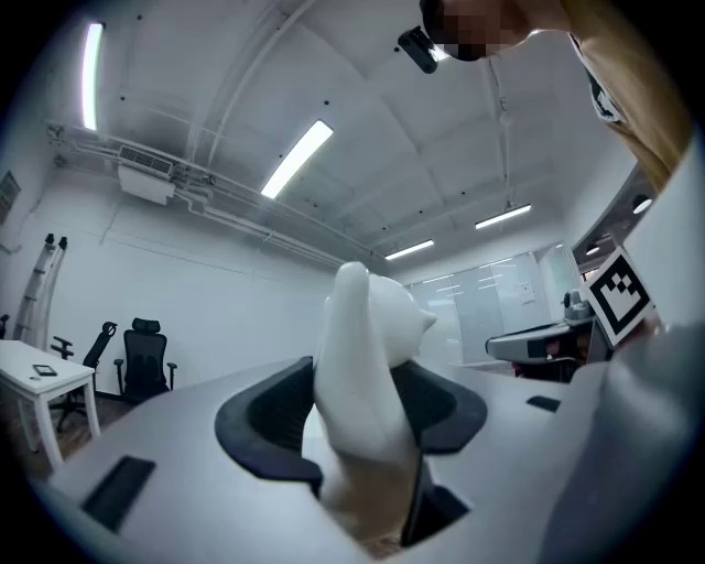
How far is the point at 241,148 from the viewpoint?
1.837 metres

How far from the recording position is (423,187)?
313.8cm

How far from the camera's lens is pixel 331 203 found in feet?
11.416

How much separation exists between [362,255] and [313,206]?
2319 mm

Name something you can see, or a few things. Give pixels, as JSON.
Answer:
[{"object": "soap dish", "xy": [362, 375]}]

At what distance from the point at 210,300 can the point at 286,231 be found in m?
1.965

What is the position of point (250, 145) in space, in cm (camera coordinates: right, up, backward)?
(-148.7, 198.5, -184.4)

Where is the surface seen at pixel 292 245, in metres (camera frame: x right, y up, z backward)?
(-1.125, 0.661, -3.071)

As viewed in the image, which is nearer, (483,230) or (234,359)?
(234,359)

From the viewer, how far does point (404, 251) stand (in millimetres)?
3852

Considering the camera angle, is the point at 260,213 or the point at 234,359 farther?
the point at 260,213

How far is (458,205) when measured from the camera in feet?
10.843

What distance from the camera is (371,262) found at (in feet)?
18.194

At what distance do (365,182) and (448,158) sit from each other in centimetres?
168.0

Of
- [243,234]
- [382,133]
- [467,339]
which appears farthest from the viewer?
[467,339]

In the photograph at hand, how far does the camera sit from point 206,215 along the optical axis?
1922 millimetres

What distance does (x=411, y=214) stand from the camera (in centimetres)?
393.9

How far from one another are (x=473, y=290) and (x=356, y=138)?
166.45 inches
